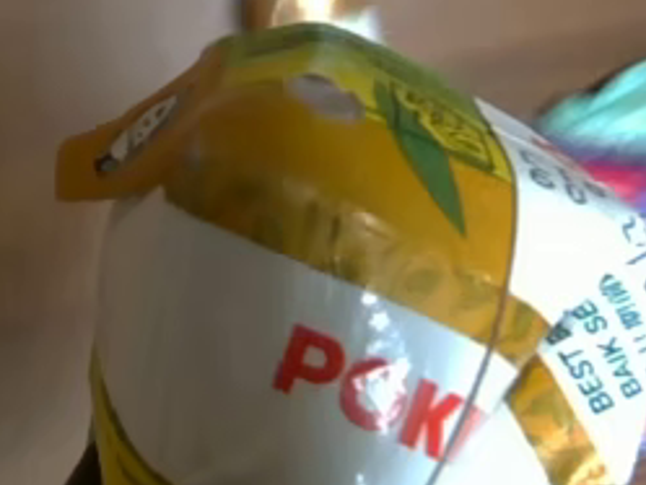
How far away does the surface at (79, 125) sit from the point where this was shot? 14 in
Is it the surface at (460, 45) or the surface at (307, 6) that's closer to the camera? the surface at (307, 6)
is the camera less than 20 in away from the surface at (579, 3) yep
